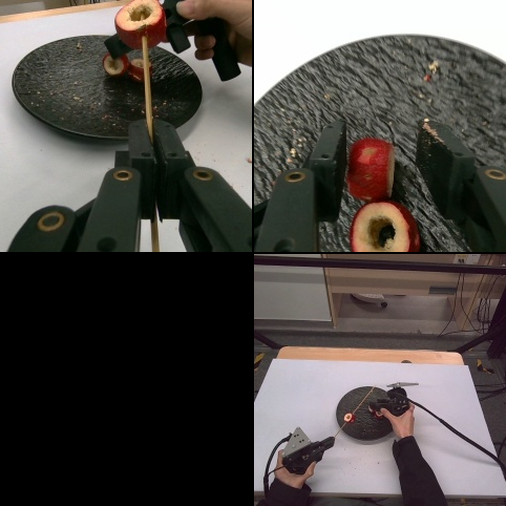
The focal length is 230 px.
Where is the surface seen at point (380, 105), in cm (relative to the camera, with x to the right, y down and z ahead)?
(0.0, -1.3, 14.8)

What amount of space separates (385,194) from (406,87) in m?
0.072

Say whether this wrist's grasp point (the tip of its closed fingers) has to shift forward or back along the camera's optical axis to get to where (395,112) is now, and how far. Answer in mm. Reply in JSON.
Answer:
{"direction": "forward", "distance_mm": 28}

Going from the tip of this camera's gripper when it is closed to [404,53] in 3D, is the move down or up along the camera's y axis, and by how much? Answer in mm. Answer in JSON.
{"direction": "up", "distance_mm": 55}

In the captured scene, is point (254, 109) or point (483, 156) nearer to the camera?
point (483, 156)

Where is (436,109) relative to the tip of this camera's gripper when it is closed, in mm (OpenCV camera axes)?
(29, -16, 16)

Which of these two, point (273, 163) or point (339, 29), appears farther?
point (339, 29)

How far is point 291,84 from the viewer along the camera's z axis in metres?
0.176

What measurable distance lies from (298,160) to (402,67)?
9.3 centimetres

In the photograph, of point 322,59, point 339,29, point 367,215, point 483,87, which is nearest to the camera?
point 367,215

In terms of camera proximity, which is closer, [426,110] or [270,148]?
[426,110]

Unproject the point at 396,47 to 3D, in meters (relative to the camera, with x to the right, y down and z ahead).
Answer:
(0.011, -0.054, 0.159)

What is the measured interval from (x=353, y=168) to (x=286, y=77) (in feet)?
0.401

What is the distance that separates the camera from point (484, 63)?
0.125m

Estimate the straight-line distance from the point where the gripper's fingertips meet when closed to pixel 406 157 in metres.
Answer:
0.019

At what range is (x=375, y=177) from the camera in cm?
8.8

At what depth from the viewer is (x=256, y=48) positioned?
287 mm

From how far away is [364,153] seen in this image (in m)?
0.091

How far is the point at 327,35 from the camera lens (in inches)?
9.51

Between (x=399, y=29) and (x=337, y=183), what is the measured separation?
0.169m

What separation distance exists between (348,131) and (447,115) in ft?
0.204

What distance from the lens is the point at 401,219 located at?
9.3 cm

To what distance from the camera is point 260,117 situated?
17.1cm

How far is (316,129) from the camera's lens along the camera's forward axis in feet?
0.519

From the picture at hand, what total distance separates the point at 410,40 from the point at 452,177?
0.111m

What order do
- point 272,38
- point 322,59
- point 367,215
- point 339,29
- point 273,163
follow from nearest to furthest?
1. point 367,215
2. point 273,163
3. point 322,59
4. point 339,29
5. point 272,38

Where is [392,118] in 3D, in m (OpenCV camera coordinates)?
(0.007, -0.005, 0.139)
